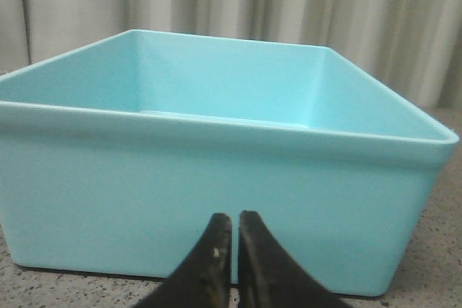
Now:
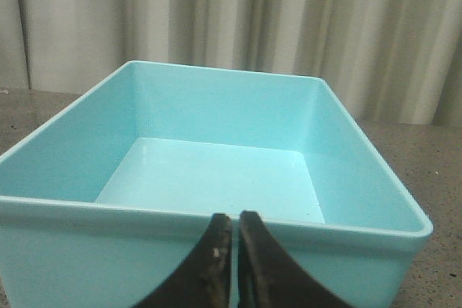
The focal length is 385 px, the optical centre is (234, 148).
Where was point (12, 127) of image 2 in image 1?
hidden
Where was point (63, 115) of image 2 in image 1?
[64, 57]
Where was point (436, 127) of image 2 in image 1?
[443, 109]
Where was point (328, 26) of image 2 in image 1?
[332, 6]
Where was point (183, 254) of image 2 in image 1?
[191, 170]
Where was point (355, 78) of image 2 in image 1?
[359, 59]
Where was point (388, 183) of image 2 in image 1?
[406, 113]
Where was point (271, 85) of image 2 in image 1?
[276, 54]
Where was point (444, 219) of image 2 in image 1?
[457, 183]
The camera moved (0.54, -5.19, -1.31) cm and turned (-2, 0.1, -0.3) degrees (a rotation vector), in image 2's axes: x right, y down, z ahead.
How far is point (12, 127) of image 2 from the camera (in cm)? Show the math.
Match in image 1: hidden, so can't triangulate
Estimated depth ≈ 50.6 cm
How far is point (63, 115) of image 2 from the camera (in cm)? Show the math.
Match in image 1: (64, 57)
Lens distortion: small
Without the rotation = (64, 57) rotated by (2, -0.1, 0.3) degrees = (62, 42)
Disparity in y = 42 - 115 = -73 px
Pixels from centre = 42 - 148 = -106 px
Depth = (focal length * move down - pixels from centre * move ahead) / disparity = (385 * (-5.19) - (-106) * (-1.31)) / (-73) = (-1998.15 - 138.86) / (-73) = -2137.01 / (-73) = 29.3 cm
